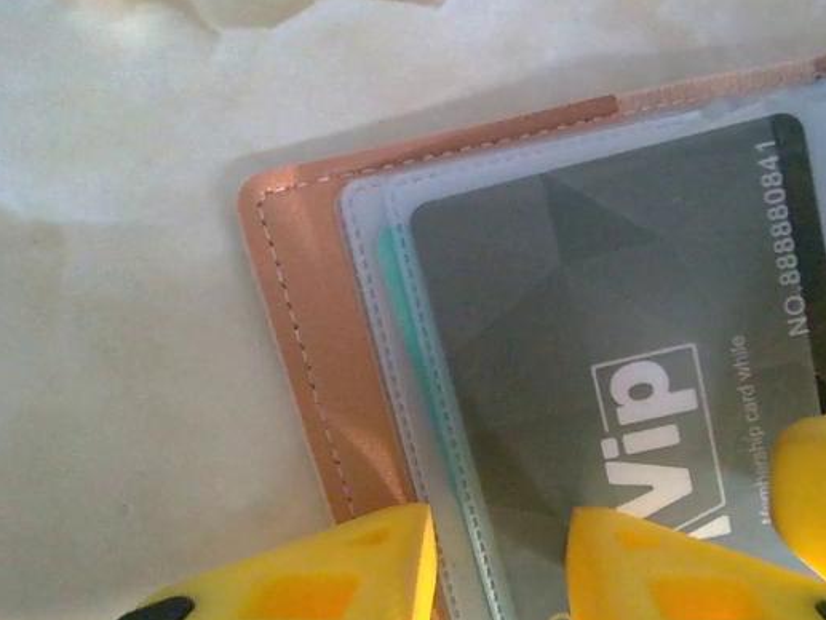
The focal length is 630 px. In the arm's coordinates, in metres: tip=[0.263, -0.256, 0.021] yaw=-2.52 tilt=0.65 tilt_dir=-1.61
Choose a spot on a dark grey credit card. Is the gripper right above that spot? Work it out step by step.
Dark grey credit card: pixel (631, 302)
Where the gripper would land: (501, 536)
Gap right in the picture ≈ 0.013 m
Gap up in the picture ≈ 0.035 m
Picture right, in the arm's axes = (cos(yaw), sin(yaw)) = (cos(-2.52), sin(-2.52)) = (-0.813, -0.582)
Picture up, in the arm's axes = (-sin(yaw), cos(yaw)) = (0.582, -0.813)
Move = gap right × picture right + gap up × picture up = 0.013 × (-0.813, -0.582) + 0.035 × (0.582, -0.813) = (0.010, -0.036) m
Goal = tip + move = (0.263, -0.256) + (0.010, -0.036) = (0.273, -0.292) m
Length of the move = √(0.010² + (-0.036)²) = 0.037 m
Lined up (within 0.02 m)? 0.037 ≥ 0.02, so no
